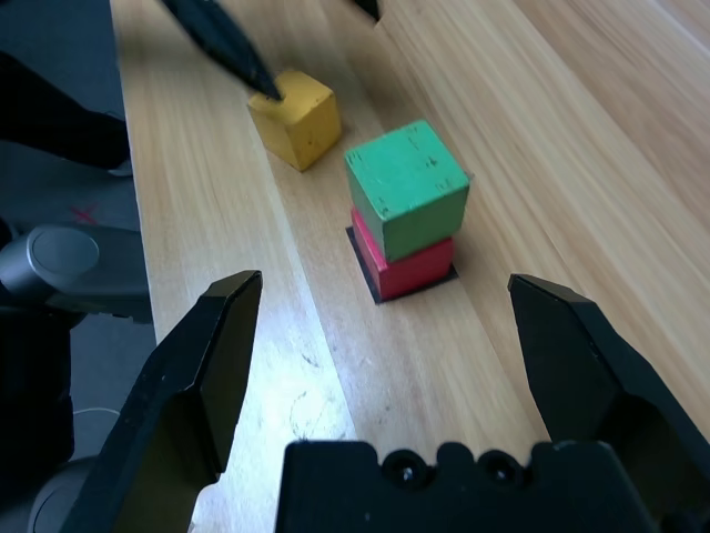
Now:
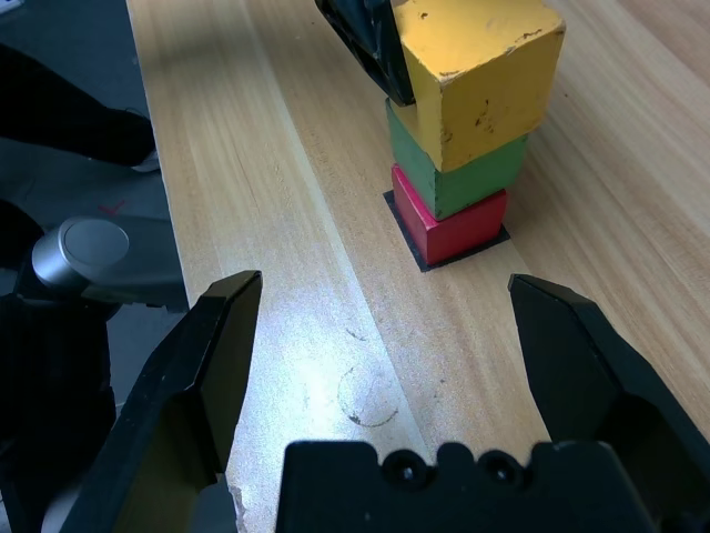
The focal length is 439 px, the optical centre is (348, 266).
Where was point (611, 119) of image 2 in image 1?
[555, 173]
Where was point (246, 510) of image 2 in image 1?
[195, 525]
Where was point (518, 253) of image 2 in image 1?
[465, 292]
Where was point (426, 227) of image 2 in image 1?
[378, 267]
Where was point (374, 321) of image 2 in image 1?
[328, 348]
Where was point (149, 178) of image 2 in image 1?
[124, 182]
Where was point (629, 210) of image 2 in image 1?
[565, 258]
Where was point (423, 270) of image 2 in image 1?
[377, 303]
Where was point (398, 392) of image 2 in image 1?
[347, 417]
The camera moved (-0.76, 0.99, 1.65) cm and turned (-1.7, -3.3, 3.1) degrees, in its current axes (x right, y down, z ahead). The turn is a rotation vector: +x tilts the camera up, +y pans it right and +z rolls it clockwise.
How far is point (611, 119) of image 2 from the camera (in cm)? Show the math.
In image 1: (555, 173)
Lens distortion: small
With the camera's turn undone = (555, 173) rotated by (1.7, 3.3, -3.1) degrees = (582, 144)
Parallax in x = 582 - 611 = -29 px
Pixels from centre = 582 - 348 = 234 px
Depth = (focal length * move right - pixels from centre * move ahead) / parallax = (439 * (-0.76) - 234 * 1.65) / (-29) = (-333.64 - 386.1) / (-29) = -719.74 / (-29) = 24.8 cm
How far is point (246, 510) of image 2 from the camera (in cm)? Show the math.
In image 1: (195, 525)
Lens distortion: small
With the camera's turn undone = (195, 525) rotated by (1.7, 3.3, -3.1) degrees = (238, 510)
Parallax in x = 238 - 246 = -8 px, too small to triangulate
Depth by eye ≈ 18.9 cm
